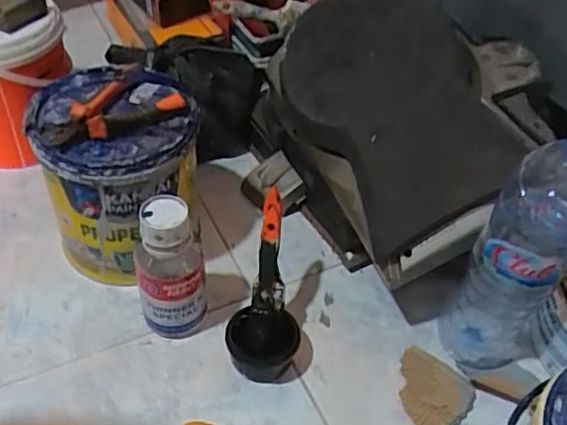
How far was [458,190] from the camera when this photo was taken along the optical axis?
2.077ft

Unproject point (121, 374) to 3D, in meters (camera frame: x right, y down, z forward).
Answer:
(-0.180, 0.180, 0.680)

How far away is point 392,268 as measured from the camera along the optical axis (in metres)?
0.657

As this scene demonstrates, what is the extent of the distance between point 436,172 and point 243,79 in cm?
38.1

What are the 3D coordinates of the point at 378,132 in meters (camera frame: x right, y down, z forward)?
(0.103, -0.086, 0.672)

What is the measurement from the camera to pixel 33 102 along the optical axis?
635 millimetres

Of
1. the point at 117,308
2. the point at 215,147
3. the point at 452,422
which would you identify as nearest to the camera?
the point at 452,422

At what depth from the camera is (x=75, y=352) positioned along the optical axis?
0.693m

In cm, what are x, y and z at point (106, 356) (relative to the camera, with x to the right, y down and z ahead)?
(-19.9, 16.1, 69.0)

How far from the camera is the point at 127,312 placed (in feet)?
2.407

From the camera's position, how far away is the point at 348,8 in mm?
712

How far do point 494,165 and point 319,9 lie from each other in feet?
0.878

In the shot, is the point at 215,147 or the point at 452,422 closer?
the point at 452,422

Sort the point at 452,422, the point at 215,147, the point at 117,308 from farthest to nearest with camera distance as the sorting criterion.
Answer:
the point at 215,147, the point at 117,308, the point at 452,422

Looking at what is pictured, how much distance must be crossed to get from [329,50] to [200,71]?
0.247 metres

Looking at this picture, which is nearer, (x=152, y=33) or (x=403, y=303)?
(x=403, y=303)

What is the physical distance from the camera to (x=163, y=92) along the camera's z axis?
0.684 metres

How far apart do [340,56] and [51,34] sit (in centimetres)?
39.0

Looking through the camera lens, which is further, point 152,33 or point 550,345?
point 152,33

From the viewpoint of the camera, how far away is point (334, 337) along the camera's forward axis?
736 mm

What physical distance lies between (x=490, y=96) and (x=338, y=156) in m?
0.179

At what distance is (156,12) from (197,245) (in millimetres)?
509

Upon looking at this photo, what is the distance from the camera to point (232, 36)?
0.997 metres
